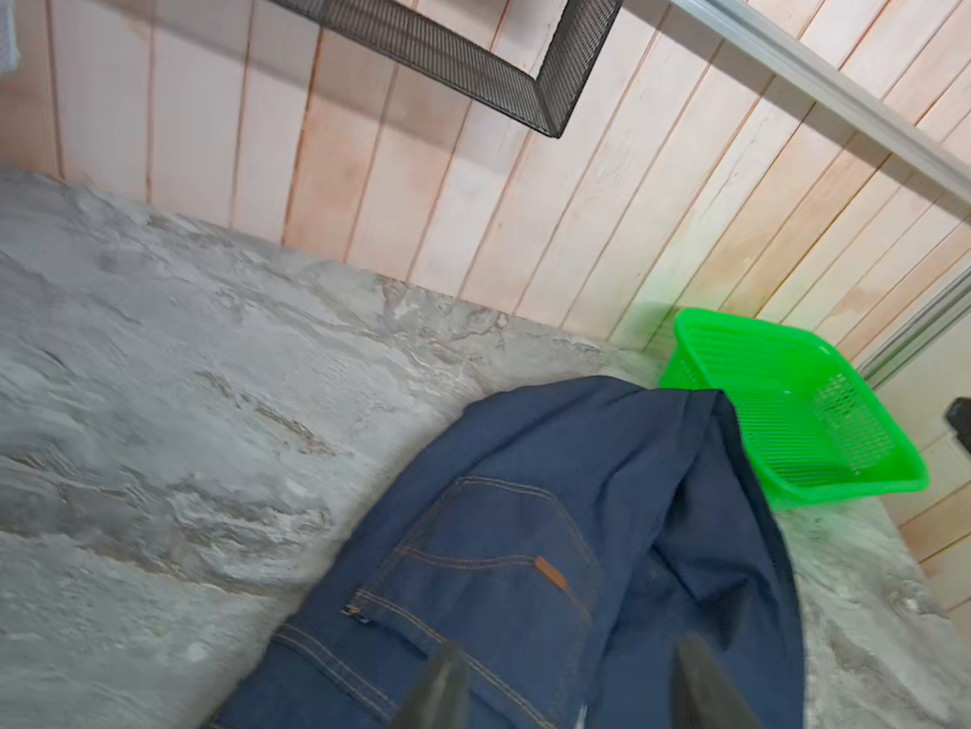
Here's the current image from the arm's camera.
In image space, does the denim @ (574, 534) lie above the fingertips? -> yes
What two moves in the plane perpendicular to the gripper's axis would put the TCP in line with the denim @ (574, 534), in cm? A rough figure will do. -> right 1; down 23
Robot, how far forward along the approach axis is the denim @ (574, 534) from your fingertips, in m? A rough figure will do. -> 0.28
